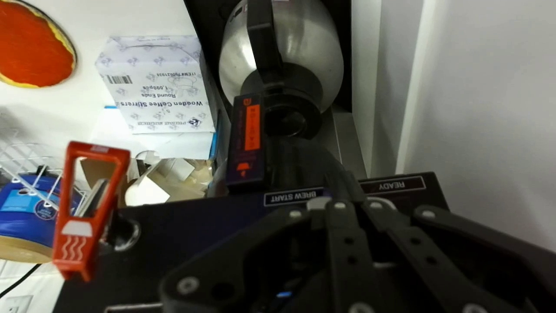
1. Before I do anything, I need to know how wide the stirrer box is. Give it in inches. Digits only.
6
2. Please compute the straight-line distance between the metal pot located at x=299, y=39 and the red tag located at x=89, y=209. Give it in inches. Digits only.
12
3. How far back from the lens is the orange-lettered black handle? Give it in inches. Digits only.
8
